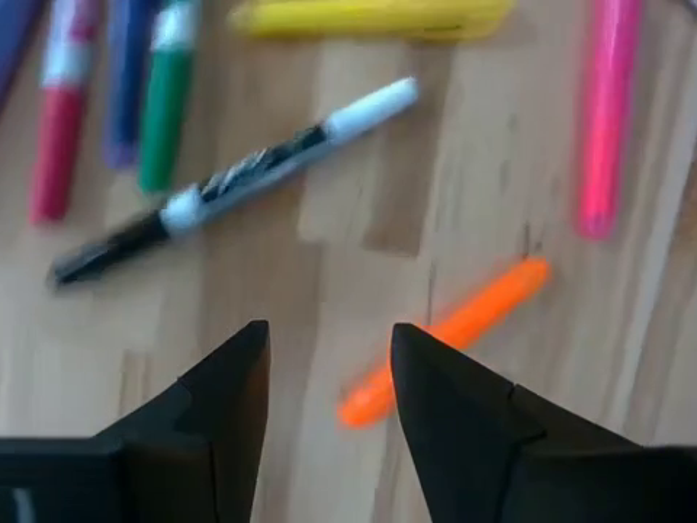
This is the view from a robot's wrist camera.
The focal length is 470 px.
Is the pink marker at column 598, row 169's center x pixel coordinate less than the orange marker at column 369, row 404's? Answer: no
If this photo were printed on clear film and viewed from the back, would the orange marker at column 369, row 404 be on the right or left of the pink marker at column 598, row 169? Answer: right
